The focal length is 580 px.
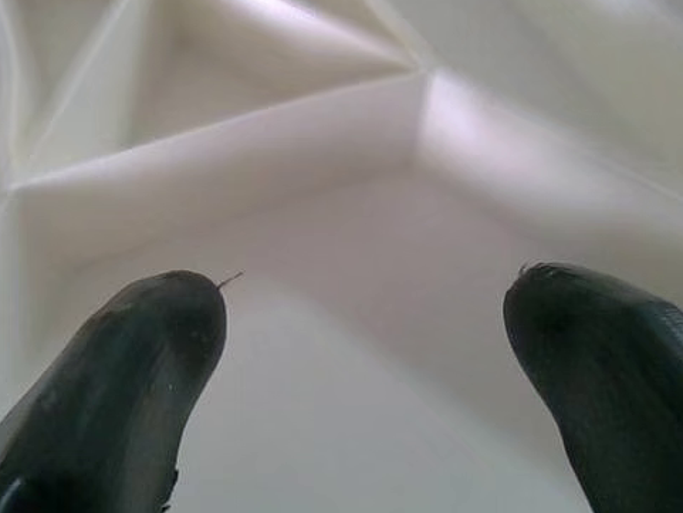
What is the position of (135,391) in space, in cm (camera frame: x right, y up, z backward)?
(-2.3, -1.5, -6.5)

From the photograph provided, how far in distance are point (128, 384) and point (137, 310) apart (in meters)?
0.01

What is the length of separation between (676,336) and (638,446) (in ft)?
0.04

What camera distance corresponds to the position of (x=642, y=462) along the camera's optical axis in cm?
6.7

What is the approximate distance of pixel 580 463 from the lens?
0.258 feet

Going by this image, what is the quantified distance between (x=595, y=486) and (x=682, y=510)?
1.5 centimetres

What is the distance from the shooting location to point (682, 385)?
2.46 inches

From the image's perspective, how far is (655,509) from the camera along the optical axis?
0.214 ft

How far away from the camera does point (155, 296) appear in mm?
81

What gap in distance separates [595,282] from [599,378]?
0.051ft

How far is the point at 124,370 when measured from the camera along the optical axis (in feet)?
0.21

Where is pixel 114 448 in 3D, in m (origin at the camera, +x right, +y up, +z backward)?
(-0.024, -0.020, -0.059)

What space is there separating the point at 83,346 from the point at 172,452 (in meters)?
0.02

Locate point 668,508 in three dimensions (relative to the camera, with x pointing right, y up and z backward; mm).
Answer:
(35, -27, -63)

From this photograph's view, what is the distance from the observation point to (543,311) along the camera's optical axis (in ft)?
0.29

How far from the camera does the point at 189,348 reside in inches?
3.30

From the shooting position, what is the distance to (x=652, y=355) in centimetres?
6.6
